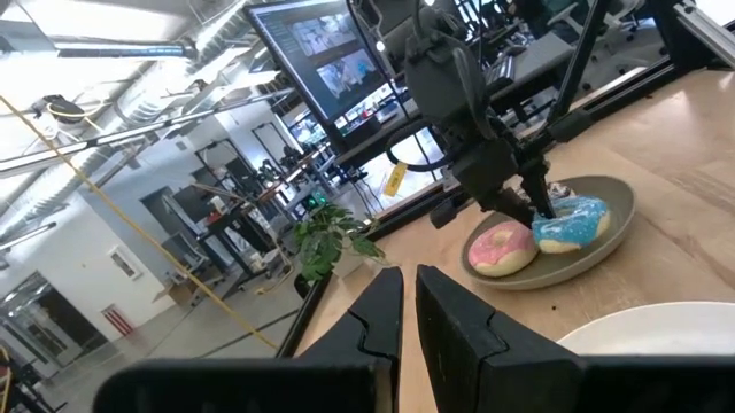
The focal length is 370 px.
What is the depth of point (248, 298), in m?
3.636
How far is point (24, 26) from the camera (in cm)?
243.3
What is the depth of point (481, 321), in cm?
7.0
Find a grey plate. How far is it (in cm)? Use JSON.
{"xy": [552, 269], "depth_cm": 37.8}
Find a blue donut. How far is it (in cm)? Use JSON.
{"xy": [567, 233], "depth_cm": 35.7}
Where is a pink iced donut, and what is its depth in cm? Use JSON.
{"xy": [503, 250], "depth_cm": 41.2}
